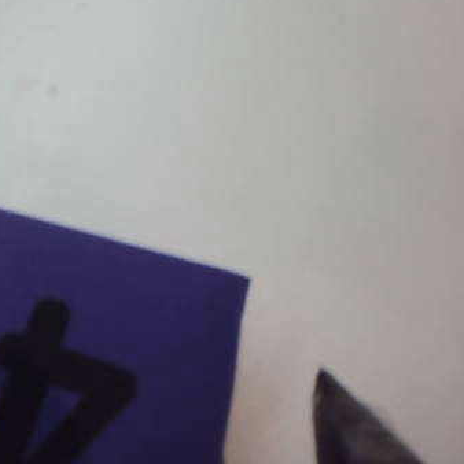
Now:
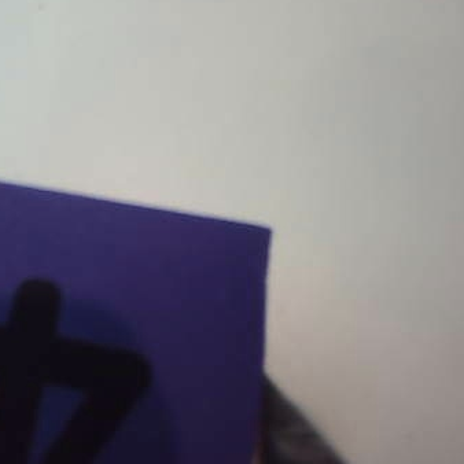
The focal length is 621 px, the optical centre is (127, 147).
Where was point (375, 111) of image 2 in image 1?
out of view
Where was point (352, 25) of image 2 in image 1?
out of view
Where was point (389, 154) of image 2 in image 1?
out of view
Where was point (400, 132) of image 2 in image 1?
out of view
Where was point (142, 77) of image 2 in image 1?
out of view
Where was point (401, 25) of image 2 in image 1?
out of view
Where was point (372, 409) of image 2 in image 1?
out of view
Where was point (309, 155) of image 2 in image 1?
out of view
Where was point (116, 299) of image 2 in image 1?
moved
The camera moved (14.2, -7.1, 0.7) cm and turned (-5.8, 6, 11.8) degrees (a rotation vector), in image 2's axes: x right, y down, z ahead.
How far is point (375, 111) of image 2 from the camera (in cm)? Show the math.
In image 1: out of view, so can't triangulate
Depth by eye ≈ 20.8 cm
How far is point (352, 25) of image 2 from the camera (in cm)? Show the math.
In image 1: out of view, so can't triangulate
Depth by eye ≈ 21.8 cm
